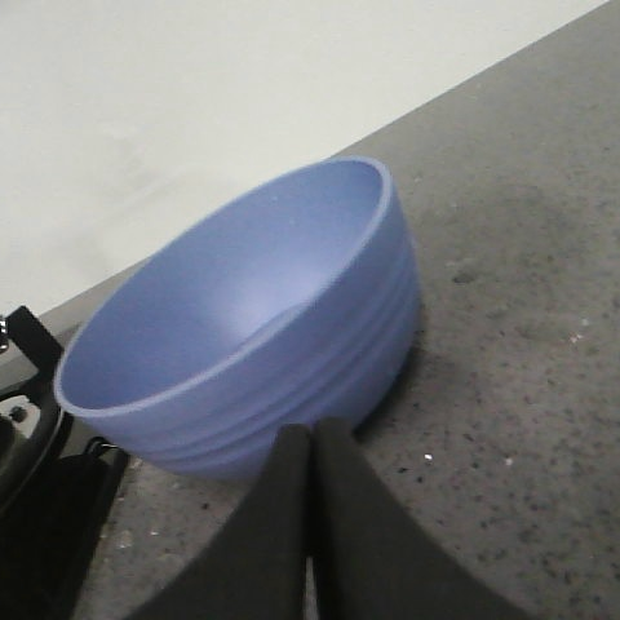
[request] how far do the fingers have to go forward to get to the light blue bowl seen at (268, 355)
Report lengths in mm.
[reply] 61
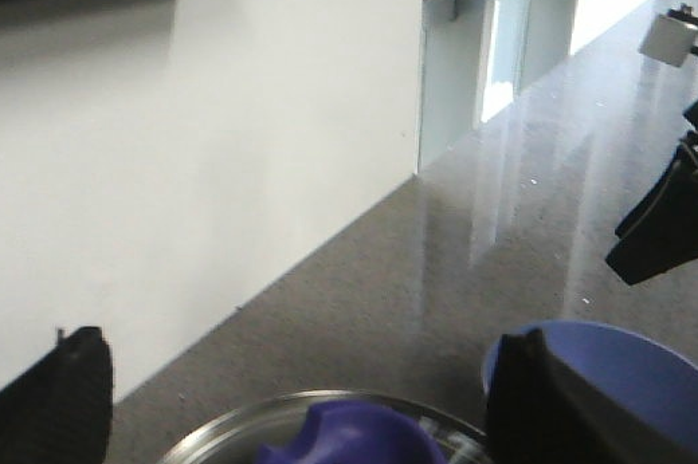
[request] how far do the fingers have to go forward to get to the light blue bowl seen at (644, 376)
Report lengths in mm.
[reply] 284
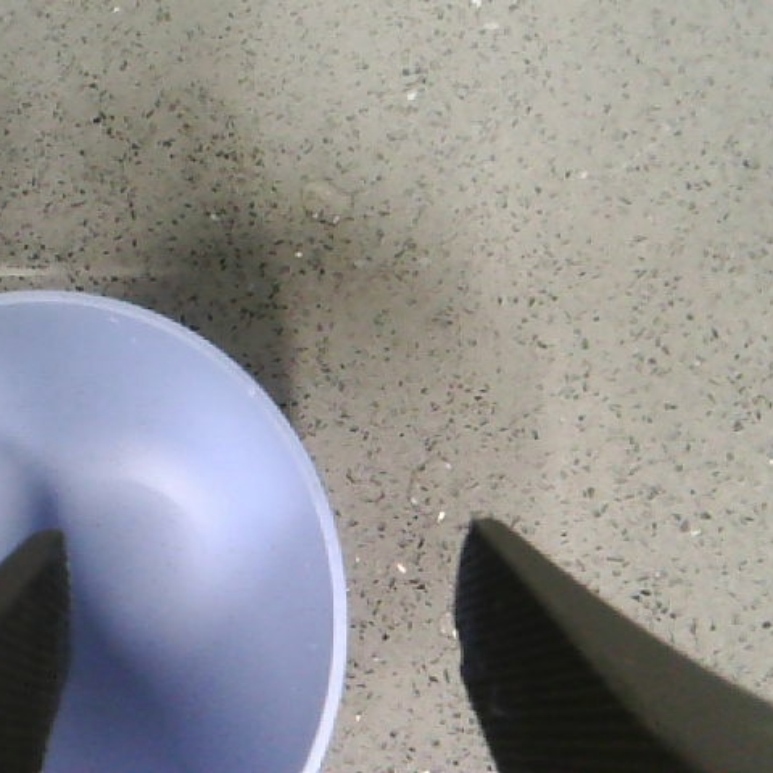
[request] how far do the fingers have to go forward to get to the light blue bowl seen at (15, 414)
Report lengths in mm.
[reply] 101
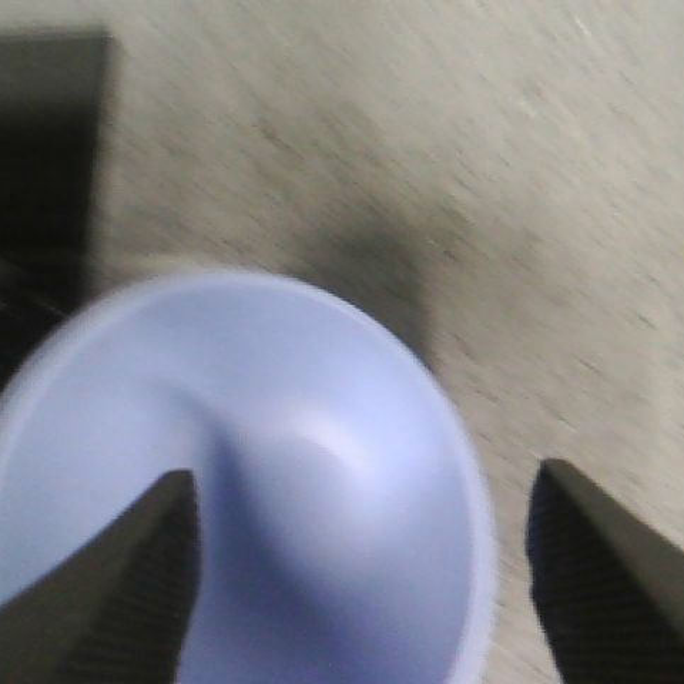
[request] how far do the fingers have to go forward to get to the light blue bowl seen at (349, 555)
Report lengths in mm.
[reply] 104
